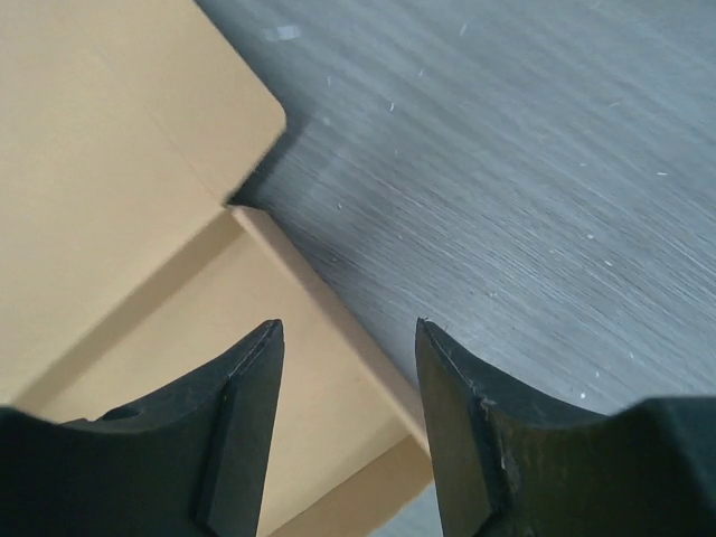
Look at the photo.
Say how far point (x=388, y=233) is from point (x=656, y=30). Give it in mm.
Looks like 201 millimetres.
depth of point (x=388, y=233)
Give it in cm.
Somewhere near 28.7 centimetres.
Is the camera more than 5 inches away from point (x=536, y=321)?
yes
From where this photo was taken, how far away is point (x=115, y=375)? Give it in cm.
The depth is 30.9 centimetres.
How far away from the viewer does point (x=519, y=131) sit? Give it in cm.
Estimated at 27.4 centimetres.
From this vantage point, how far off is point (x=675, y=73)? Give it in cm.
Close to 26.5 centimetres.
